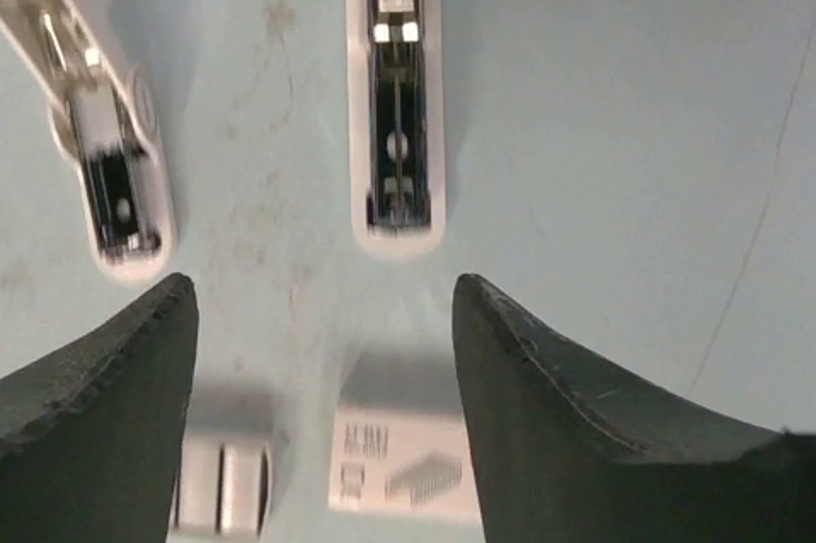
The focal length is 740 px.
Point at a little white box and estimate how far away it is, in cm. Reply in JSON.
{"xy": [399, 458], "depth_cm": 22.0}
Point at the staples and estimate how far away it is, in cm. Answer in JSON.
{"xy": [224, 484], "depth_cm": 22.8}
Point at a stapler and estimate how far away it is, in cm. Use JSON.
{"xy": [99, 159], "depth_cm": 22.7}
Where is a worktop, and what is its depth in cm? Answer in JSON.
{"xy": [656, 135], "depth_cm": 23.4}
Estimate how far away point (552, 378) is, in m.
0.091
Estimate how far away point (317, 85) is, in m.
0.240
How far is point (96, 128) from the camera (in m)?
0.225
